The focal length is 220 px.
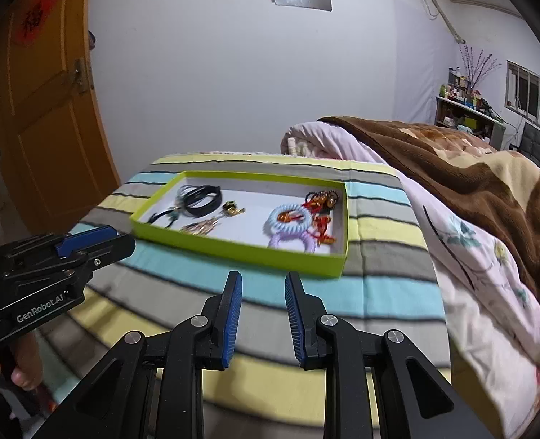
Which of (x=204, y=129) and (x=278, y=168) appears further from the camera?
(x=204, y=129)

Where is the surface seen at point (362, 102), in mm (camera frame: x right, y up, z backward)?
(701, 875, -1398)

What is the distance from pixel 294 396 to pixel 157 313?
153mm

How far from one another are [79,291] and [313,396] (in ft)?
0.574

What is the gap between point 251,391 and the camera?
0.134 m

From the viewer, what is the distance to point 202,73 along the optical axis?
1.044 m

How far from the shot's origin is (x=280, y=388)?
135mm

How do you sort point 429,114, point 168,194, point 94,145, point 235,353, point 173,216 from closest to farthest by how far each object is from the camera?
point 235,353 → point 173,216 → point 168,194 → point 94,145 → point 429,114

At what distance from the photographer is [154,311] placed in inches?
7.52

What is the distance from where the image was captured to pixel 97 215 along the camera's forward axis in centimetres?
33.4

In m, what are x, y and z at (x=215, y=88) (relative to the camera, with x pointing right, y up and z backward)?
(-0.314, 0.777, -1.120)

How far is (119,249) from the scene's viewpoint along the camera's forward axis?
13.6 centimetres

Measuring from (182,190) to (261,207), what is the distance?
15.6cm

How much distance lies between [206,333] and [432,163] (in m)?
0.677

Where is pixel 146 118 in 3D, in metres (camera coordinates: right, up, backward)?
(-0.744, 0.623, -1.095)

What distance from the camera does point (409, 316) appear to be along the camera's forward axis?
17.1 centimetres

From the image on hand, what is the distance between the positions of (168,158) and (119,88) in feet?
3.140

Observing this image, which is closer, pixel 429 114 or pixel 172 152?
pixel 172 152

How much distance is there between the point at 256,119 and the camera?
1.306 m

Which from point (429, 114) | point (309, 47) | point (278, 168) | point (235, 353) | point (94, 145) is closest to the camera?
point (235, 353)

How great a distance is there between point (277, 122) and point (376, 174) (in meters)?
1.113

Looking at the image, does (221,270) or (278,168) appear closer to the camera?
(221,270)

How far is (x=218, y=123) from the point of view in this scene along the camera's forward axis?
1256mm
